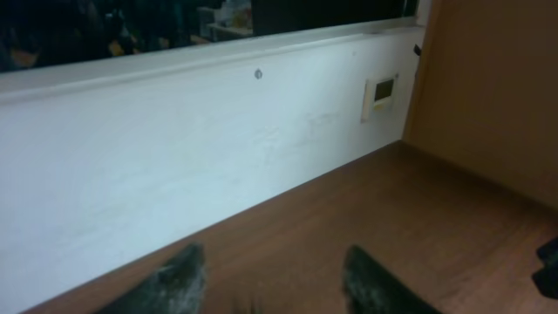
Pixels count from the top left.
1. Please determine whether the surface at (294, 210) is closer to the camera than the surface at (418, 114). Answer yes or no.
yes
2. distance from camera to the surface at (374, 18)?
30.3 inches
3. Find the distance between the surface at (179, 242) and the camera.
24.8 inches
